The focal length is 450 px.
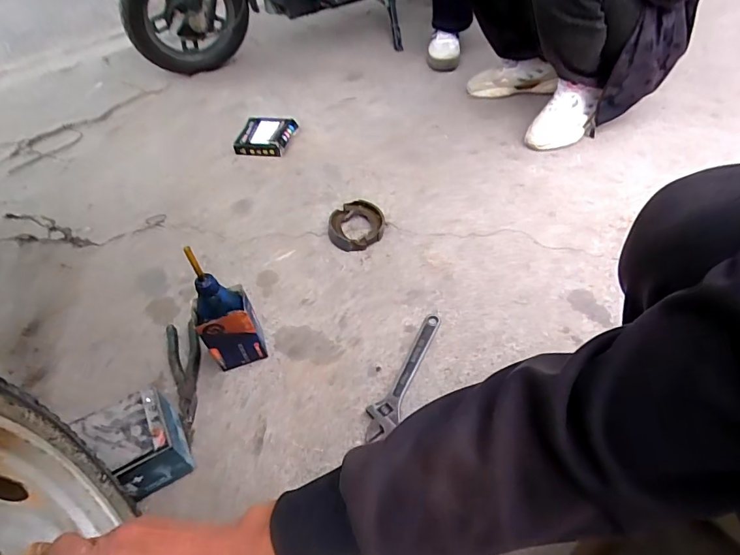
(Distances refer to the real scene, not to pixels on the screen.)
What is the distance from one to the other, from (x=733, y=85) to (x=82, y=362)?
180.6 cm

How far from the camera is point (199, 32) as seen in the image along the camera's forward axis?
4.363 feet

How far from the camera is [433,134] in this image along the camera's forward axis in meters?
1.13

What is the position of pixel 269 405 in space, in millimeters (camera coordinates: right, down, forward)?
(-154, 195, 683)

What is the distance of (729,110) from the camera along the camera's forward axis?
107.3 centimetres

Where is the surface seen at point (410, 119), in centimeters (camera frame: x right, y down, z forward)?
(10.6, -41.5, 117.4)

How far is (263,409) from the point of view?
2.225ft

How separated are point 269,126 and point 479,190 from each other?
0.55 m

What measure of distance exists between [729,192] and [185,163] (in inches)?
40.85

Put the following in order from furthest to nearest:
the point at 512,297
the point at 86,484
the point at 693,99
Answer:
the point at 693,99
the point at 512,297
the point at 86,484

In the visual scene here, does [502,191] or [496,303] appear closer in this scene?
[496,303]

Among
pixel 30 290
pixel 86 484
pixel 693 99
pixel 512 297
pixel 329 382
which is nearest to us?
pixel 86 484

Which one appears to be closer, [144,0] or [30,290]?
[30,290]

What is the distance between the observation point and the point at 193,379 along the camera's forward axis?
2.320 ft

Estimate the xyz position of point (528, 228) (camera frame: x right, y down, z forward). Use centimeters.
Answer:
(31.4, -9.6, 88.0)

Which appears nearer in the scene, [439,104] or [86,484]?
[86,484]

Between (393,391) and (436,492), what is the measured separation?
0.39 m

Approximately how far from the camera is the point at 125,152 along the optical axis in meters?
1.10

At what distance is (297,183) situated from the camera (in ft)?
3.44

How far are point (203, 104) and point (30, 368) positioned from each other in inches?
36.92

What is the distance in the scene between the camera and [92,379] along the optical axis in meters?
0.72

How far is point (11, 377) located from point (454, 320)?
2.388ft

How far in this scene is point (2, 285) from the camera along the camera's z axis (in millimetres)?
881
